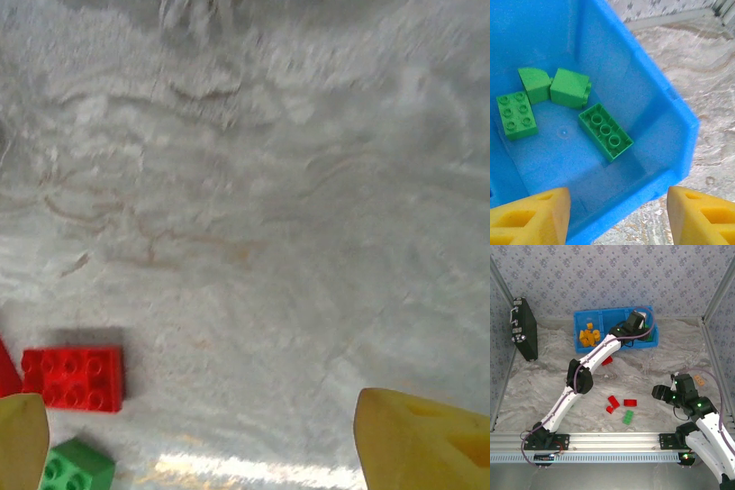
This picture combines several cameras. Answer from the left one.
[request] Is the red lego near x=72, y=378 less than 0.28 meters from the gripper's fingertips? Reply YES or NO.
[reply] YES.
